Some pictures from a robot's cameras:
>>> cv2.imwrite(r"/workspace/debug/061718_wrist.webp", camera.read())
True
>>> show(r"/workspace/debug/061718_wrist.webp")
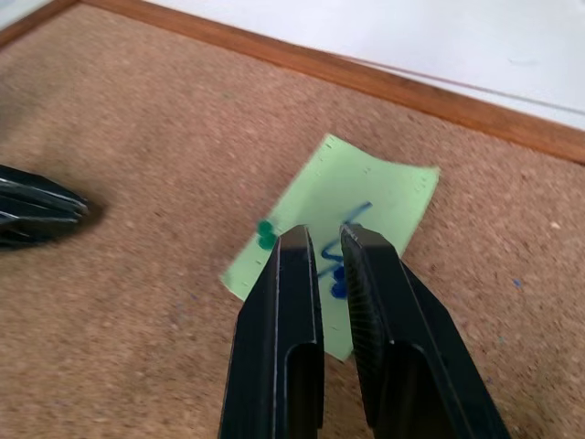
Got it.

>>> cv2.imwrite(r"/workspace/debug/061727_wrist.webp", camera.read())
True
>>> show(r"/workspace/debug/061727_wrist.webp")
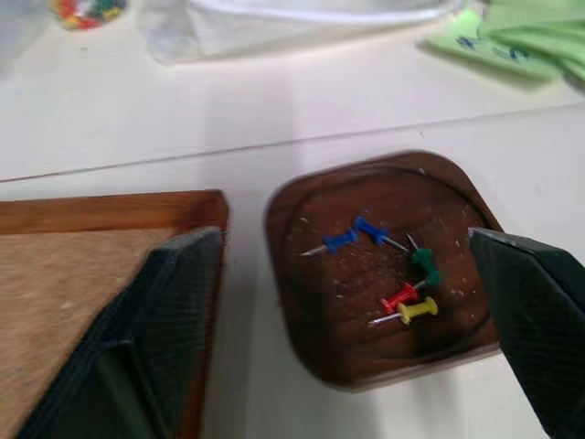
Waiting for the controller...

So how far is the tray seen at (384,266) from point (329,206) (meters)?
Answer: approx. 0.040m
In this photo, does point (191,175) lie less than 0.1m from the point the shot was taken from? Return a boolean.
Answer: false
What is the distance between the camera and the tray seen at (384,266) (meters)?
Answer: approx. 0.158m
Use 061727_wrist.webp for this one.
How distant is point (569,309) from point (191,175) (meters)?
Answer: approx. 0.182m
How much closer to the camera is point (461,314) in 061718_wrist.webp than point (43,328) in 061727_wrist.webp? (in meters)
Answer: 0.031m
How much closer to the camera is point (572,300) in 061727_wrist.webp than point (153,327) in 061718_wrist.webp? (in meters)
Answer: 0.062m
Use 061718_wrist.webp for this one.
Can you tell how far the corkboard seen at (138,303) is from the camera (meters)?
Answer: approx. 0.130m
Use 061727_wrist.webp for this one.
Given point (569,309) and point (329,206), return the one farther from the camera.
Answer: point (329,206)
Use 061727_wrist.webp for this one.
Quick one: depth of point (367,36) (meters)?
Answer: approx. 0.264m
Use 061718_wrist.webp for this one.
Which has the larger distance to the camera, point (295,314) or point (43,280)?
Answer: point (43,280)
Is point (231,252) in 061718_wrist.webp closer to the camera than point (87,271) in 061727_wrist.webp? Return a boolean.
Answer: true
